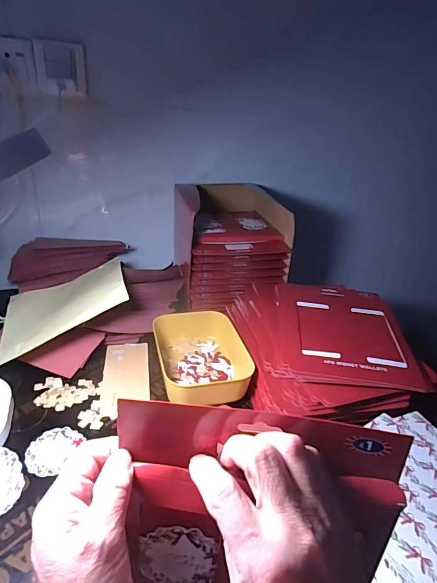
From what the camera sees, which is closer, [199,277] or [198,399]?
[198,399]

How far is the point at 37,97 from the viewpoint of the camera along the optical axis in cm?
69.3

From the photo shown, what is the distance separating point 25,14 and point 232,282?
605 millimetres

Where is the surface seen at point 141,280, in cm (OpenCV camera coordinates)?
(-15.1, -2.2, 70.9)

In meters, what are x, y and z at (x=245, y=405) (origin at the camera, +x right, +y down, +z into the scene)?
(0.042, 0.178, 0.566)

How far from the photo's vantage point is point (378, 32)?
0.995m

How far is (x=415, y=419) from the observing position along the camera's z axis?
1.635 feet

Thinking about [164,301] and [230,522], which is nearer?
[230,522]

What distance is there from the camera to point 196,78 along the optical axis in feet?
2.762

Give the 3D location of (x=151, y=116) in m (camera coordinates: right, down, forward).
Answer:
(-0.148, -0.390, 0.810)

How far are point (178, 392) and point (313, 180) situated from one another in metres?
0.867

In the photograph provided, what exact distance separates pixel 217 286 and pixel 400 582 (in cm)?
52.2

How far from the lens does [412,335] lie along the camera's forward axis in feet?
5.074

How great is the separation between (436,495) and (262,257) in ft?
1.542

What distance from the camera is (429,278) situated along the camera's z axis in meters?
1.492

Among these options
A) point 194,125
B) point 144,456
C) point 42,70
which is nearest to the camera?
point 144,456

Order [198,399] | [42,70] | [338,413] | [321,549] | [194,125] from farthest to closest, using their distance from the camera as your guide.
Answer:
[194,125], [42,70], [198,399], [338,413], [321,549]

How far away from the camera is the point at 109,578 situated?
0.196 m

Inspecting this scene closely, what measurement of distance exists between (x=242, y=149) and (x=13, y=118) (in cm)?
53.1

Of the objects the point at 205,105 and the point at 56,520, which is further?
the point at 205,105

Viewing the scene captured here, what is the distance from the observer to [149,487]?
0.248m

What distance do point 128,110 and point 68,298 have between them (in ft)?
1.406

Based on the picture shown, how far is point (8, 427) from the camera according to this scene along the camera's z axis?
1.556ft
